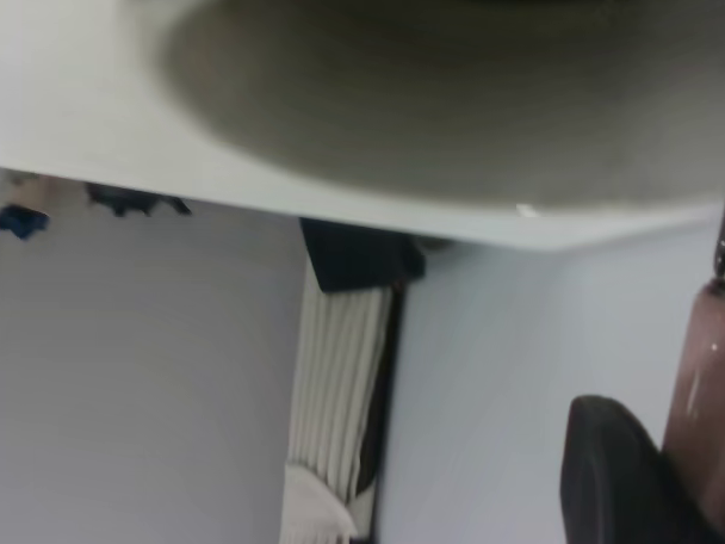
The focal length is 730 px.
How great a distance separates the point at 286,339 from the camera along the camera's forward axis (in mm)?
1479

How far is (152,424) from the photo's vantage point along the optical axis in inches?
54.70

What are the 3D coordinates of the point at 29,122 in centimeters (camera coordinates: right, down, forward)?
(-20.2, -9.1, 45.1)

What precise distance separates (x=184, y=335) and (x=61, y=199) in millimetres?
353

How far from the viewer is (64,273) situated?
1.413m

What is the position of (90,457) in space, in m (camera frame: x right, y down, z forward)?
(-0.500, 0.342, 1.355)

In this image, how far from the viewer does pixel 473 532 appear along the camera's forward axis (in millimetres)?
833

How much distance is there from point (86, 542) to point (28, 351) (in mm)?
364

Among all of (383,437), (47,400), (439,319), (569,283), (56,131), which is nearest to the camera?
(56,131)

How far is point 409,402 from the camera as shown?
1.114 meters

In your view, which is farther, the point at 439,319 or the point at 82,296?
the point at 82,296

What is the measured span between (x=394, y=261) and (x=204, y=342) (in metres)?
0.589

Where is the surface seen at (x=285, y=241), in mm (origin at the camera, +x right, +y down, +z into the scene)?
(-160, -63, 1519)

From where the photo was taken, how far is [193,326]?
1.442 metres

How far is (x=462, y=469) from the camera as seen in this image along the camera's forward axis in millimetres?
888

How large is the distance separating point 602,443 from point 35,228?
1.465m

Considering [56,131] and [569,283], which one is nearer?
[56,131]

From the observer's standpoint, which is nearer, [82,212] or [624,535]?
[624,535]

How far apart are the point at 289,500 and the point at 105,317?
1.625 feet

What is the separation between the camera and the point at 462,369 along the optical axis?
3.067ft

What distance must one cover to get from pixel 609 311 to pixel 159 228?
3.435ft

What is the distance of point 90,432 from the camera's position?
1.364 metres

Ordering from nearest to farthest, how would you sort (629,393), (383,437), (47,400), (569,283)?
1. (629,393)
2. (569,283)
3. (383,437)
4. (47,400)
